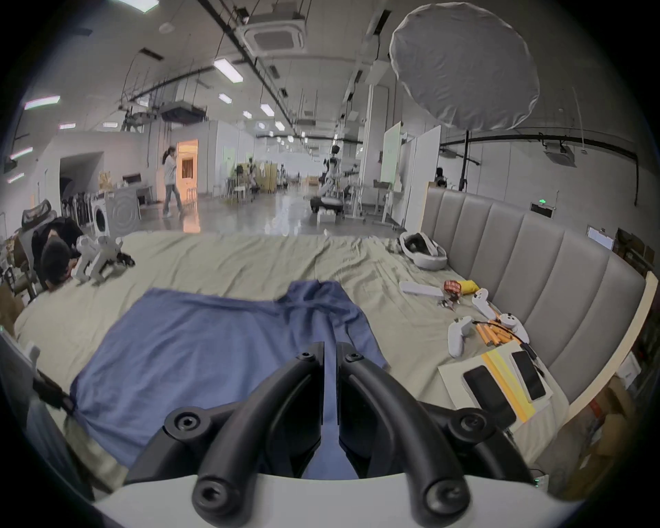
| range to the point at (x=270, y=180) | 20.4 feet. |
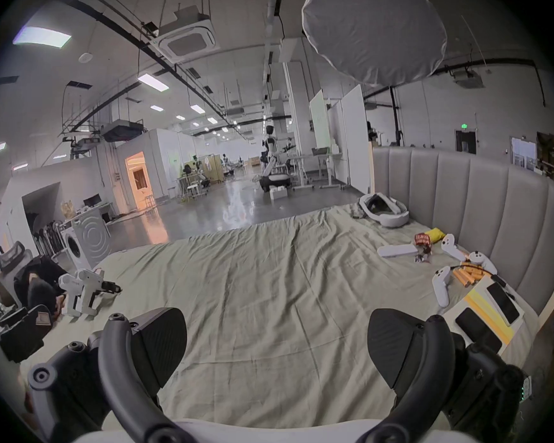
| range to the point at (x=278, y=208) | 9.8 feet. |
